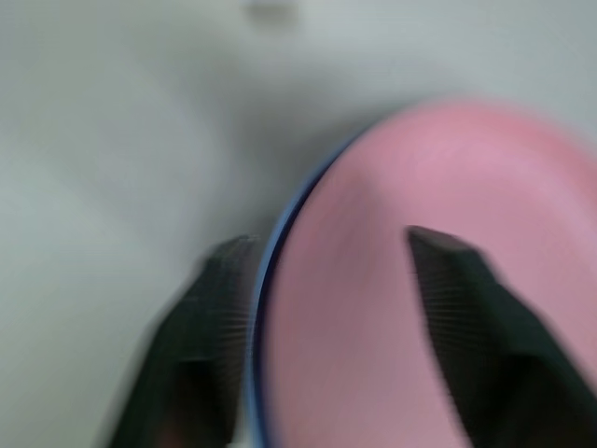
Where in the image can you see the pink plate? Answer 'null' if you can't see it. (443,177)
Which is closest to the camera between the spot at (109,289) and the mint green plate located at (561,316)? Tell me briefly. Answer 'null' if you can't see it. null
